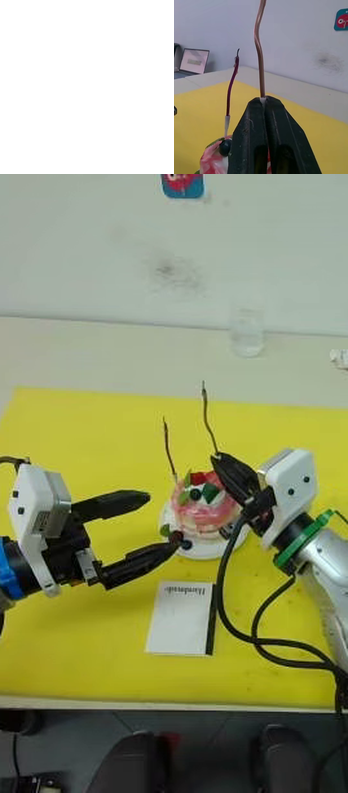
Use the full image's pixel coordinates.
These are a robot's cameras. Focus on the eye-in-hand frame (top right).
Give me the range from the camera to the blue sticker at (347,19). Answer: Around 53.1 cm
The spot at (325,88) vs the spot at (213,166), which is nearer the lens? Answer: The spot at (213,166)
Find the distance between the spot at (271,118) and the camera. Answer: Around 7.1 cm
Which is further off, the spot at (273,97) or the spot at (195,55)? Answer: The spot at (195,55)
